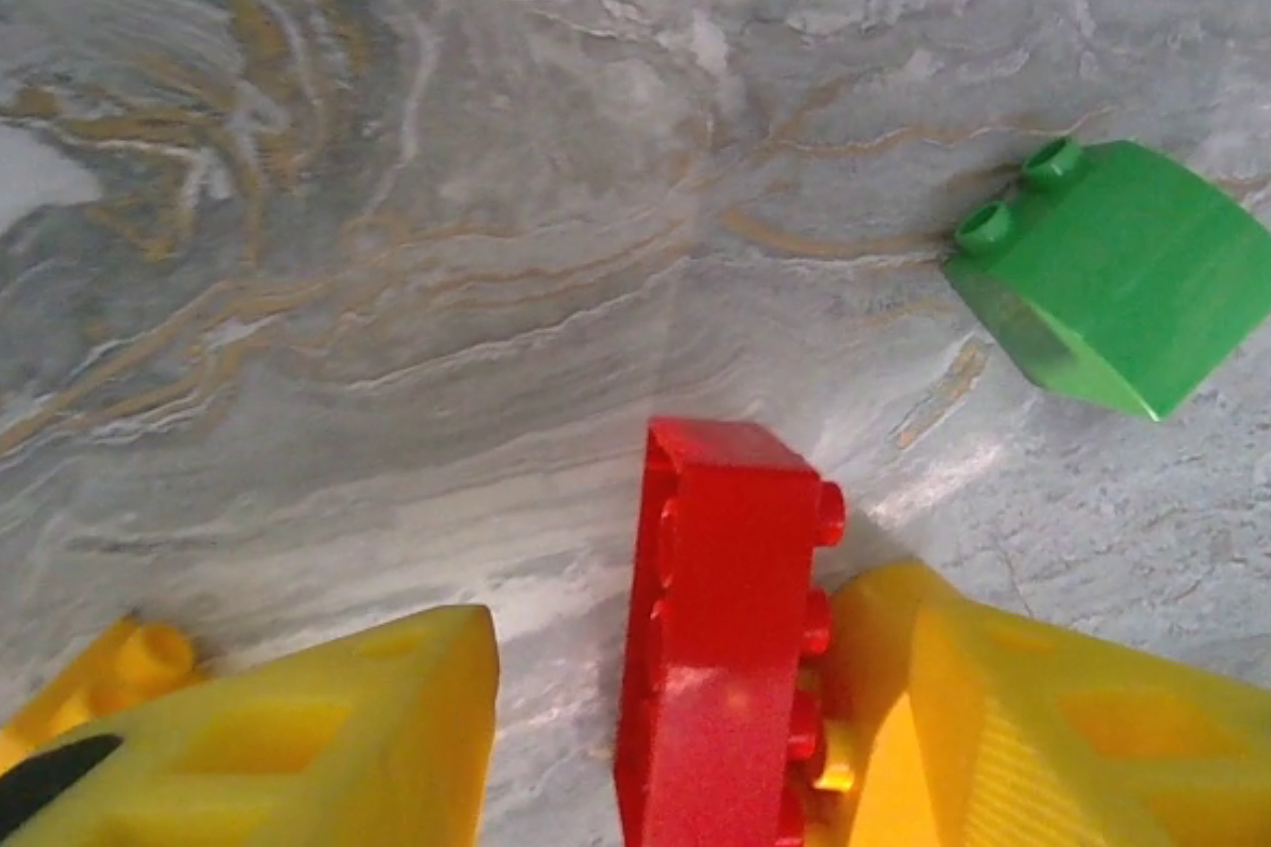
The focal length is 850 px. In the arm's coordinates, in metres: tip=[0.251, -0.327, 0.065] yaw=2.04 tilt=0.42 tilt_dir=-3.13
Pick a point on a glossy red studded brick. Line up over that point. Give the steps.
Glossy red studded brick: pixel (720, 632)
Where the gripper would land: (672, 588)
Offset right in the picture ~ 0.007 m
Offset up in the picture ~ -0.006 m
Picture right, in the arm's axes = (cos(yaw), sin(yaw)) = (cos(2.04), sin(2.04)) = (-0.452, 0.892)
Picture up, in the arm's axes = (-sin(yaw), cos(yaw)) = (-0.892, -0.452)
Move = offset right * picture right + offset up * picture up = 0.007 * (-0.452, 0.892) + (-0.006) * (-0.892, -0.452) = (0.002, 0.009) m
Goal = tip + move = (0.251, -0.327) + (0.002, 0.009) = (0.253, -0.318) m
Distance to move = sqrt(0.002**2 + 0.009**2) = 0.009 m
Lined up to begin with (within 0.02 m)? 0.009 < 0.02, so yes
